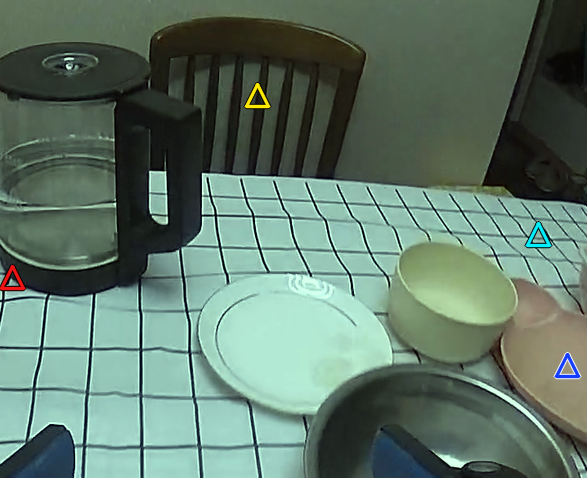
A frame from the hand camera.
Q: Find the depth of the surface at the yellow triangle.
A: 130.4 centimetres.
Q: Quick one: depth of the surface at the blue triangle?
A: 52.2 centimetres.
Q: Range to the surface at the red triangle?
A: 48.3 centimetres.
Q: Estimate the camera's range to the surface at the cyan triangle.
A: 73.1 centimetres.
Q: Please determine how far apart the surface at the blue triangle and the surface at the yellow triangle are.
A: 95.0 centimetres.
